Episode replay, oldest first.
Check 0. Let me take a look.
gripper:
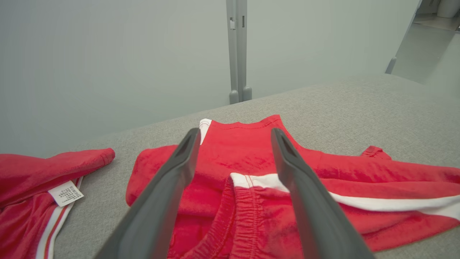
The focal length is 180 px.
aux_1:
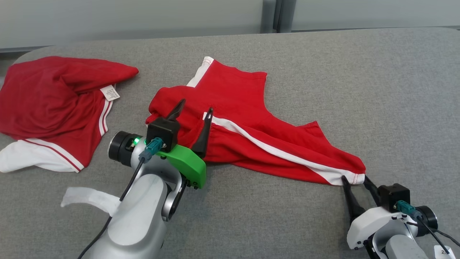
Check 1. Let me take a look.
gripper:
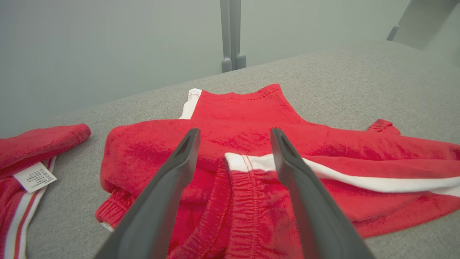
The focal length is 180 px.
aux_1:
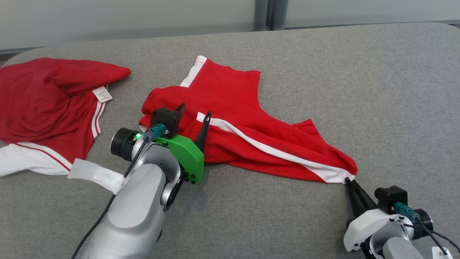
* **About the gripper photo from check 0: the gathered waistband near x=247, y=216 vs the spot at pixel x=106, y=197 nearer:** the gathered waistband near x=247, y=216
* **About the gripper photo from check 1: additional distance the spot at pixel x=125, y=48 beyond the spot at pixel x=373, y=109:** 25.1 cm
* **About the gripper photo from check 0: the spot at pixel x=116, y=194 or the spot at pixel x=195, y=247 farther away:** the spot at pixel x=116, y=194
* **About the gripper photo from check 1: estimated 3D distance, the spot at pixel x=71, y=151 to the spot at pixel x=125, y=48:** 40.1 cm
